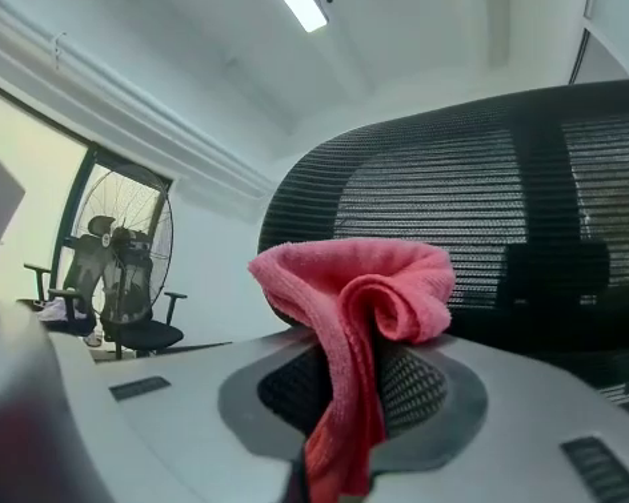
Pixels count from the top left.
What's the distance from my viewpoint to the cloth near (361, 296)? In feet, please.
0.3 feet
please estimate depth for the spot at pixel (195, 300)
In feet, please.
7.0 feet
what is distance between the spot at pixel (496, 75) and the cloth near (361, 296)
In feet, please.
9.3 feet
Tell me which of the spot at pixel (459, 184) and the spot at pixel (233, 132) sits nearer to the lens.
the spot at pixel (459, 184)
